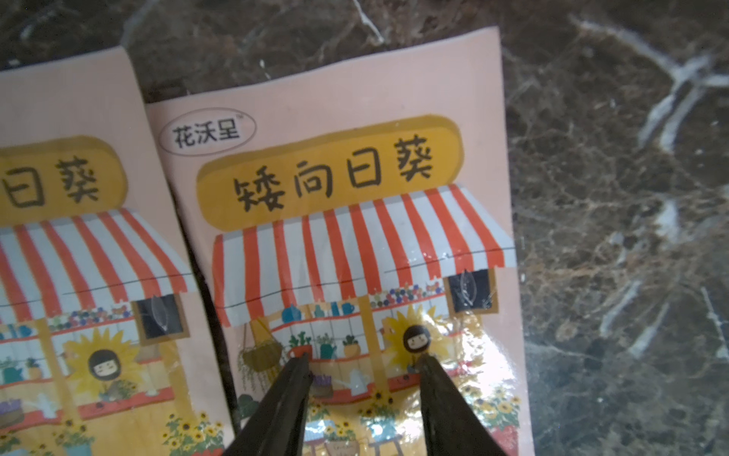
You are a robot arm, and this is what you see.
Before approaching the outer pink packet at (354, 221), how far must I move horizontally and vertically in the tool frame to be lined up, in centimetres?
left: 0.2 and up: 4.9

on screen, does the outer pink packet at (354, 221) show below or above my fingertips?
Above

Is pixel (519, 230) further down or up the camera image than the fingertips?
Up

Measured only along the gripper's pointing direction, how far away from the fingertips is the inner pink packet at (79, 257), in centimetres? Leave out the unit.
1.1

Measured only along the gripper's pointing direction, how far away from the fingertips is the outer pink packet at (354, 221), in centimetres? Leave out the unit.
1.9

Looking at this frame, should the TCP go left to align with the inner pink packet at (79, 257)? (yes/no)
Yes

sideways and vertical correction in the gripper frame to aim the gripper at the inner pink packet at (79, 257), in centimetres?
left: 9.6 and up: 4.1

